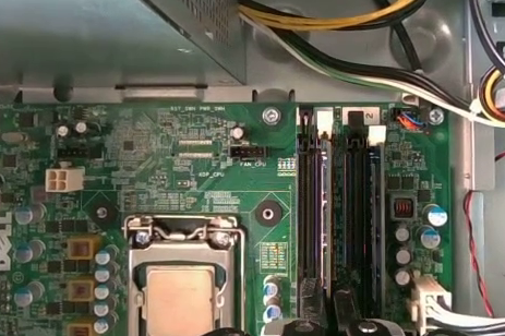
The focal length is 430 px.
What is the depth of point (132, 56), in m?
0.137
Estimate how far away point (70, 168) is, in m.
0.190
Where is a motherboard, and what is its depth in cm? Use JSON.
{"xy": [123, 230], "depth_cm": 19.1}
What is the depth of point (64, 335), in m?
0.191
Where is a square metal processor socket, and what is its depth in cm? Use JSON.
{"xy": [179, 291], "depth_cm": 18.5}
